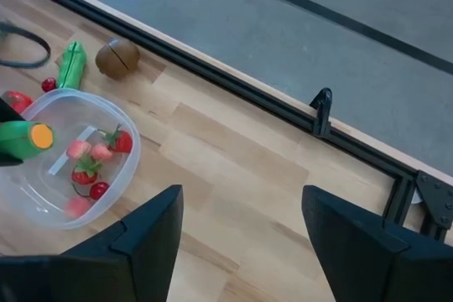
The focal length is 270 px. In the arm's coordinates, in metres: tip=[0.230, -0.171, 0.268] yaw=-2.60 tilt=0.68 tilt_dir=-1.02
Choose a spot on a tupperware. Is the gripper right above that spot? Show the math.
Tupperware: pixel (125, 180)
Where the gripper would land: (234, 229)
Offset right in the picture ~ -0.139 m
Offset up in the picture ~ 0.057 m
Picture right, in the arm's axes = (cos(yaw), sin(yaw)) = (cos(-2.60), sin(-2.60)) = (-0.857, -0.516)
Picture up, in the arm's axes = (-sin(yaw), cos(yaw)) = (0.516, -0.857)
Move = offset right * picture right + offset up * picture up = -0.139 * (-0.857, -0.516) + 0.057 * (0.516, -0.857) = (0.149, 0.023) m
Goal = tip + move = (0.230, -0.171) + (0.149, 0.023) = (0.379, -0.148) m
Length of the move = sqrt(0.149**2 + 0.023**2) = 0.151 m
Lined up (within 0.02 m)? 0.151 >= 0.02, so no
